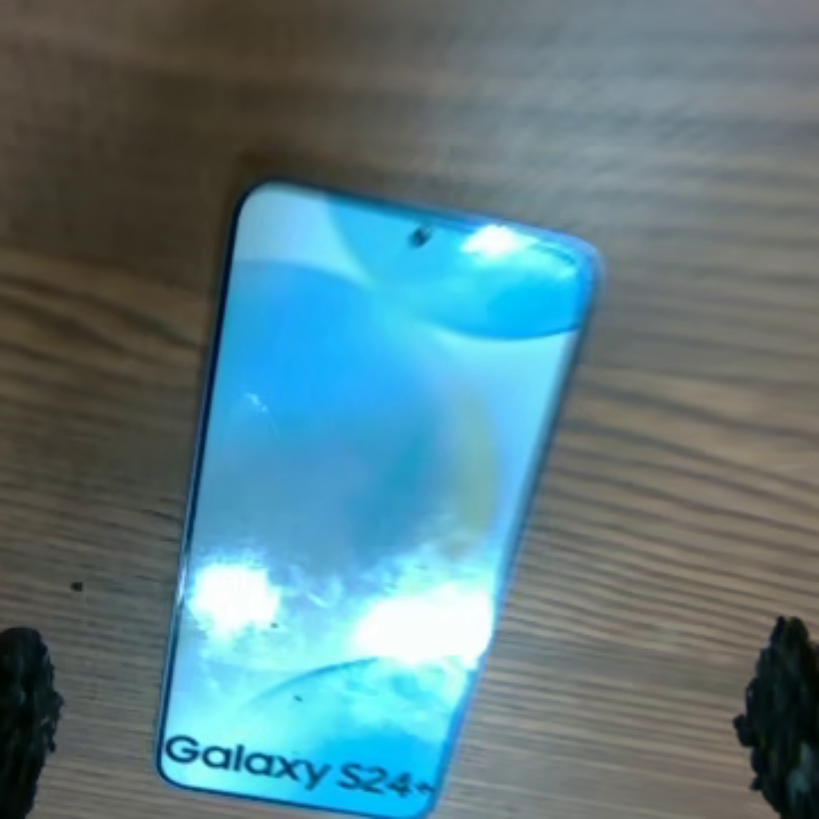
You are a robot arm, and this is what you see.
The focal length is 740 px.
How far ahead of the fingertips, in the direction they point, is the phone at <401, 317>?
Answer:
0.073 meters
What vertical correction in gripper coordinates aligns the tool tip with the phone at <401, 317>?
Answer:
up by 0.023 meters
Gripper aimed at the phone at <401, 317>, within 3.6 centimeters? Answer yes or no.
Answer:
yes
